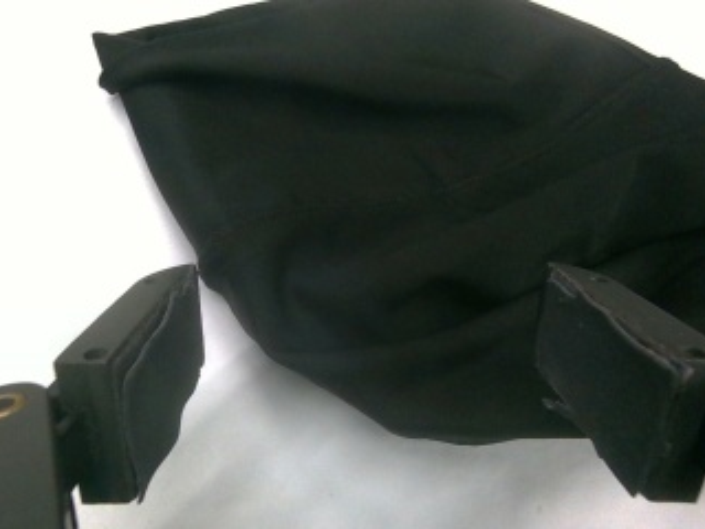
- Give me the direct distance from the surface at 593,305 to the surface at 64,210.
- 14.8 cm
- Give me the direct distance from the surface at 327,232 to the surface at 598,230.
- 9.6 cm
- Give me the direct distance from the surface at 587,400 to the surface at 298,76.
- 14.0 cm
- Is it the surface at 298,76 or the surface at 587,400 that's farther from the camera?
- the surface at 298,76
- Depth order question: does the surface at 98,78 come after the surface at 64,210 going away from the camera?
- yes
